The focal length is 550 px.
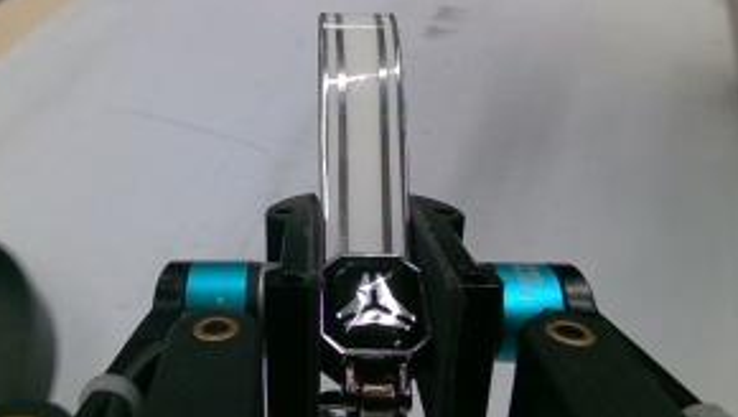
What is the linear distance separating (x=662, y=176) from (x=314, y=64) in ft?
0.768

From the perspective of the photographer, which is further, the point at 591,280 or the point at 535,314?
the point at 591,280

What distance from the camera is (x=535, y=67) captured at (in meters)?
0.414

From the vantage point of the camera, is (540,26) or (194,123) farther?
(540,26)

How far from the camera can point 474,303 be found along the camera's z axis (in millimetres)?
75

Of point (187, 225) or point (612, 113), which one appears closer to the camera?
point (187, 225)

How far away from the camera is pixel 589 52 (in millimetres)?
431

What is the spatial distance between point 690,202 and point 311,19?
28.8 centimetres

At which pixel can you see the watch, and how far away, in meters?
(375,306), 0.085 meters

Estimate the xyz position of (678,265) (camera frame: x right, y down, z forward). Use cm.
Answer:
(16.0, 3.0, 30.8)

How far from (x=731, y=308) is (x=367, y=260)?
0.276 meters

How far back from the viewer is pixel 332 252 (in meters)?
0.088

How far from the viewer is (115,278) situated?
0.879 ft

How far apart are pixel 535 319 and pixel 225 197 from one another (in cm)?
25.8

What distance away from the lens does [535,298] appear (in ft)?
0.256

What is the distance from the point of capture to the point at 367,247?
0.284ft

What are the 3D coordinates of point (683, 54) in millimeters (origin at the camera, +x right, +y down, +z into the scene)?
(230, -114, 437)

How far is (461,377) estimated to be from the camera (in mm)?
77
